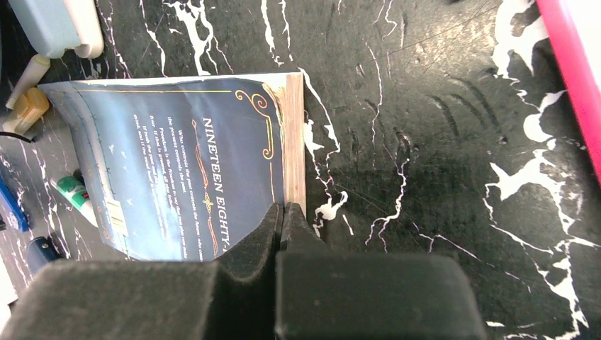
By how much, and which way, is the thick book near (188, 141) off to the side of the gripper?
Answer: 55 mm to the left
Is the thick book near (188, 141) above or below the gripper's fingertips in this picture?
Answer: above
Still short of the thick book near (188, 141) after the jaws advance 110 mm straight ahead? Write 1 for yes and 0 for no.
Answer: 0
